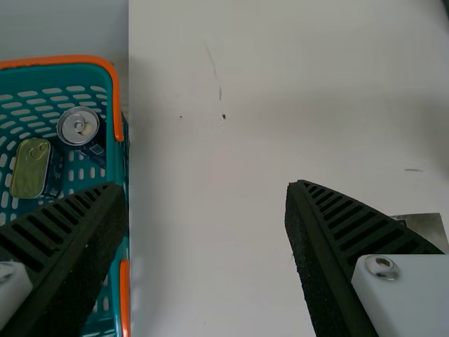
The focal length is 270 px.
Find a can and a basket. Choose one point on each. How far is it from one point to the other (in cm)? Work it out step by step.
Can: pixel (81, 129), depth ≈ 34.8 cm
Basket: pixel (43, 87), depth ≈ 37.3 cm
Offset in the image plane ≈ 9.1 cm
Depth offset = 37.3 - 34.8 = 2.5 cm
Total distance = √(offset in the image plane² + depth offset²) = √(9.1² + 2.5²) = 9.4 cm
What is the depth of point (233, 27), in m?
0.407
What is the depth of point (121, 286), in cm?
25.6
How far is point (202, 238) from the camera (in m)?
0.326
